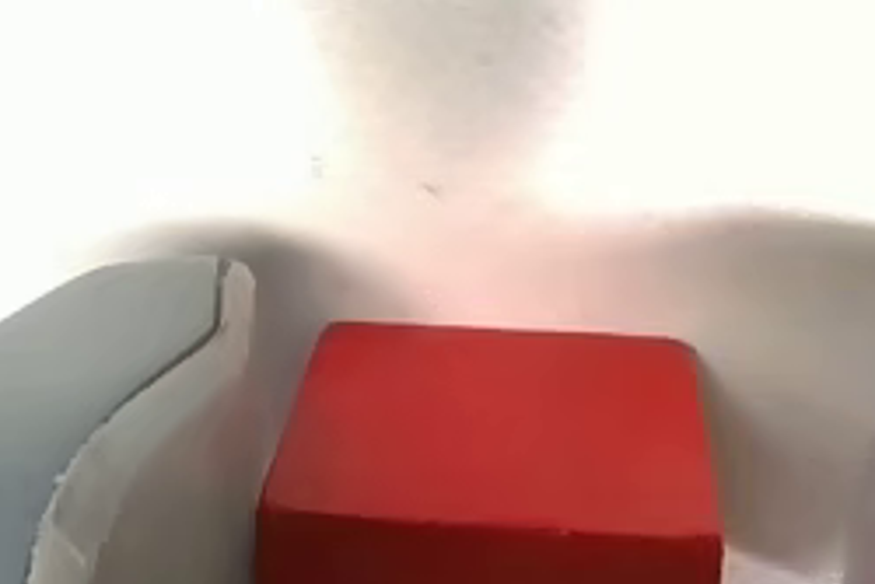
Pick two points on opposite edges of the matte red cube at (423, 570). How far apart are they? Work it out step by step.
Real span ≈ 3.9 cm
Endpoints: (257, 570), (722, 570)
Span in pixels = 722 − 257 = 465 px
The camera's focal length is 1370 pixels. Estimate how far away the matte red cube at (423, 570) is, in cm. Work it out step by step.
Depth = focal length × real span ÷ span in pixels = 1370 × 3.9 ÷ 465 = 11.5 cm
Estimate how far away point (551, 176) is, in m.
0.14
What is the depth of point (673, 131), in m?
0.14
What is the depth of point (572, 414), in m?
0.13
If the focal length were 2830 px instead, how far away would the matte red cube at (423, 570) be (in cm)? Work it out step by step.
Depth = focal length × real span ÷ span in pixels = 2830 × 3.9 ÷ 465 = 23.7 cm
